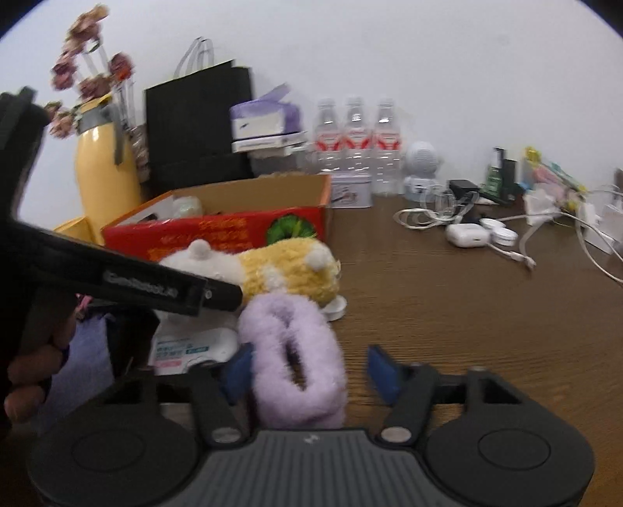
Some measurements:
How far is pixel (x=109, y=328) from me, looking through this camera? 200 mm.
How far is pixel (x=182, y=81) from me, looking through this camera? 465 mm.
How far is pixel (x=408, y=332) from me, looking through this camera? 227 mm.
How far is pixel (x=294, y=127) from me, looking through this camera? 506 mm.
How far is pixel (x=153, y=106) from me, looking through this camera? 495 mm.
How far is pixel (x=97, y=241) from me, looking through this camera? 470 mm.
